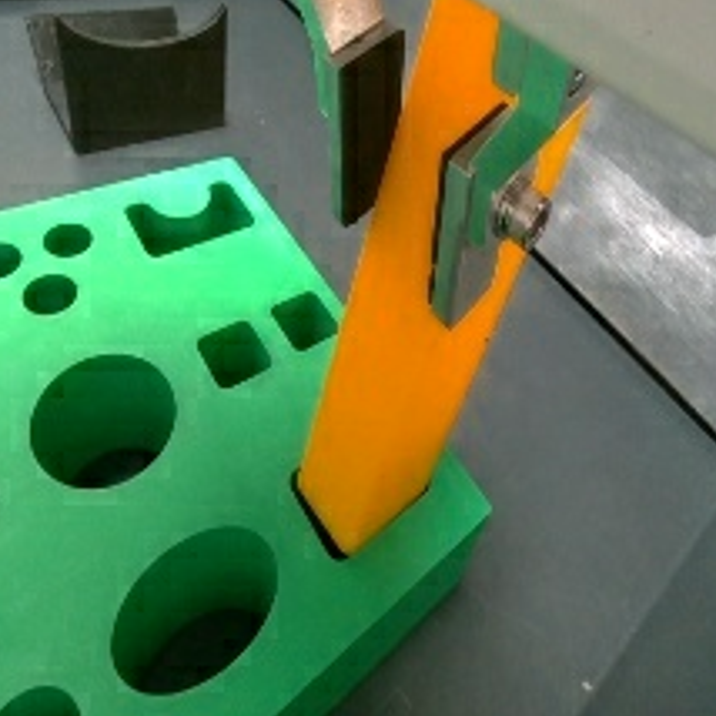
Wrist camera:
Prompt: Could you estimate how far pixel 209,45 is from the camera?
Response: 406 mm.

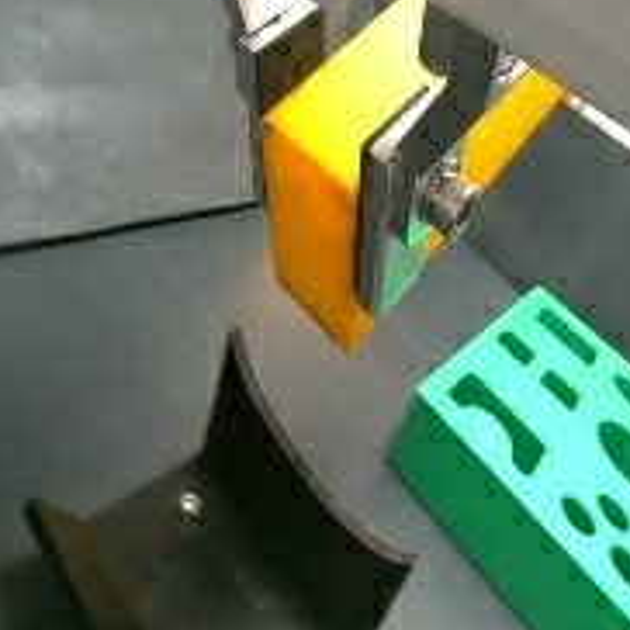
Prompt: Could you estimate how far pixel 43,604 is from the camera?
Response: 231 mm.

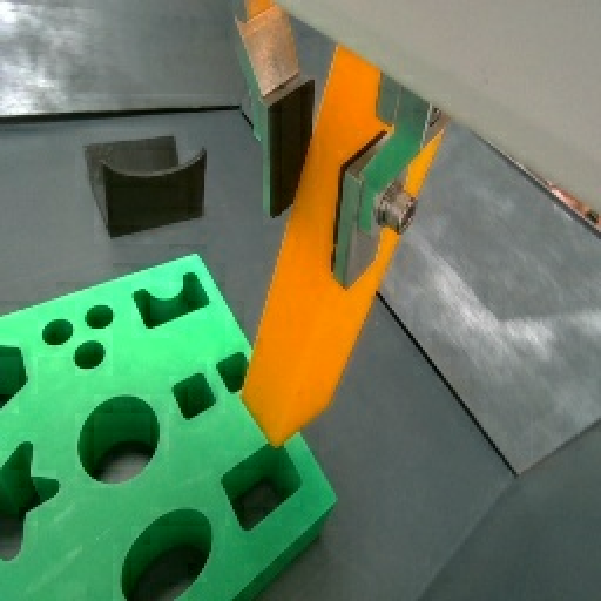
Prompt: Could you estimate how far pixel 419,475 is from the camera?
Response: 358 mm.

